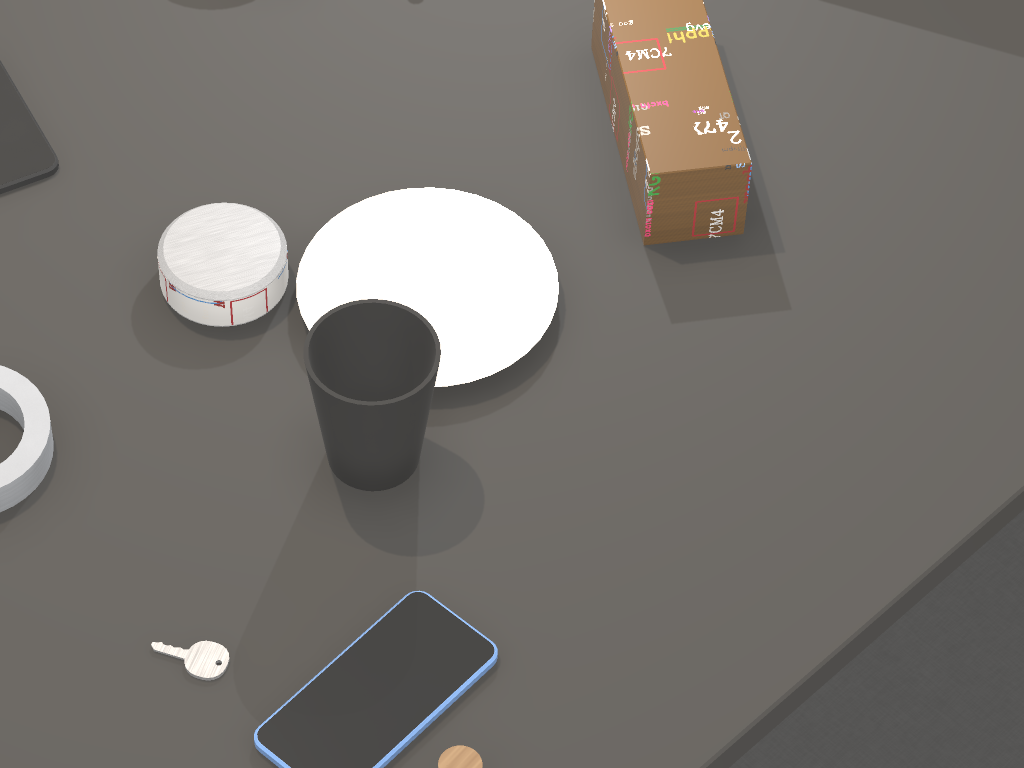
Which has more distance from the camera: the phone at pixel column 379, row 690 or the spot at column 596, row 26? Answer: The spot at column 596, row 26
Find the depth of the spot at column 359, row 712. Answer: 1.87 meters
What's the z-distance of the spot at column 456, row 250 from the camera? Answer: 2.11 meters
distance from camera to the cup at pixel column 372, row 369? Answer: 1.98 meters
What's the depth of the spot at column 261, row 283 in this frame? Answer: 2.04 meters
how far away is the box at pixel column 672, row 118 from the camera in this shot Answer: 2.09 meters
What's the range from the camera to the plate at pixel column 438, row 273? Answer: 2.09 meters
